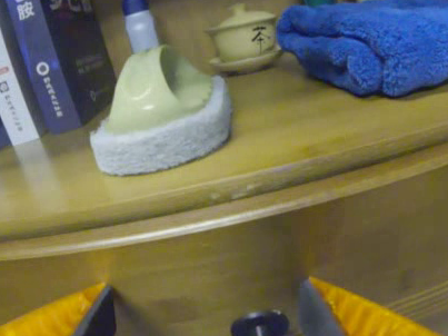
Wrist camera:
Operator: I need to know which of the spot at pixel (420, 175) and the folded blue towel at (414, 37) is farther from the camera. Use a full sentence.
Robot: In terms of distance to the camera, between the spot at pixel (420, 175) and the folded blue towel at (414, 37) the larger belongs to the folded blue towel at (414, 37).
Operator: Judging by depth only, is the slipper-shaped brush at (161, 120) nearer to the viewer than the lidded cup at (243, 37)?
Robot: Yes
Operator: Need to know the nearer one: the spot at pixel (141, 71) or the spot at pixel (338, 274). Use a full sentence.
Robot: Looking at the spot at pixel (141, 71) and the spot at pixel (338, 274), the camera sits closer to the spot at pixel (338, 274).
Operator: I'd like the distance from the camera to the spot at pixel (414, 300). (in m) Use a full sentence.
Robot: The depth of the spot at pixel (414, 300) is 0.152 m.
